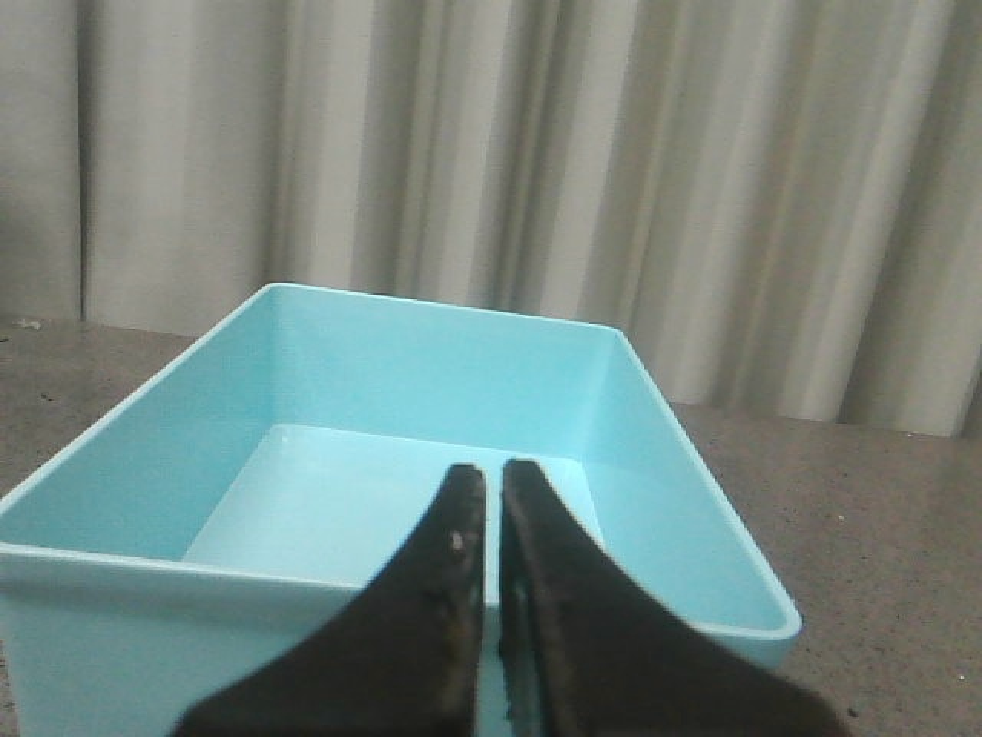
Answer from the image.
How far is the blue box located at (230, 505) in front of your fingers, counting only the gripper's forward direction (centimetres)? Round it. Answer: 26 centimetres
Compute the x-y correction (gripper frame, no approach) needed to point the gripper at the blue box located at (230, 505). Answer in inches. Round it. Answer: 5 inches left and 6 inches down
